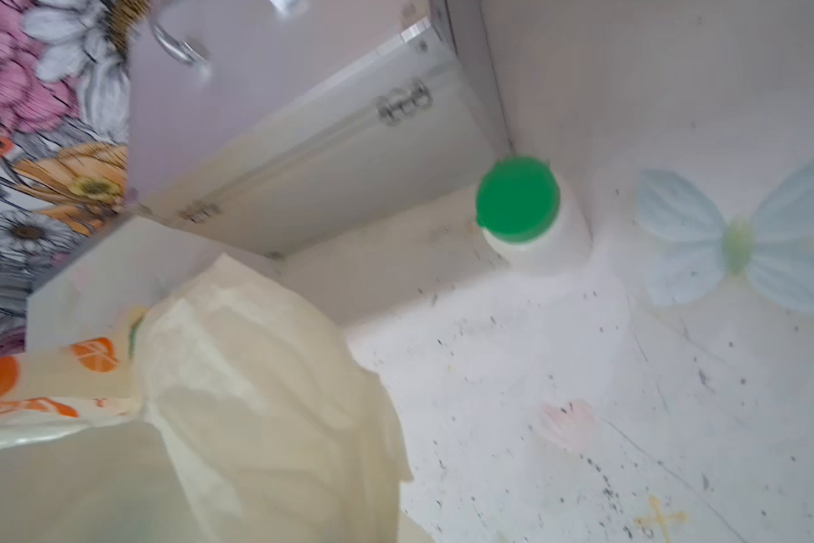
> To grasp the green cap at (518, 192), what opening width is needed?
approx. 4.0 centimeters
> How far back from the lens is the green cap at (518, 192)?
approx. 21.9 centimeters
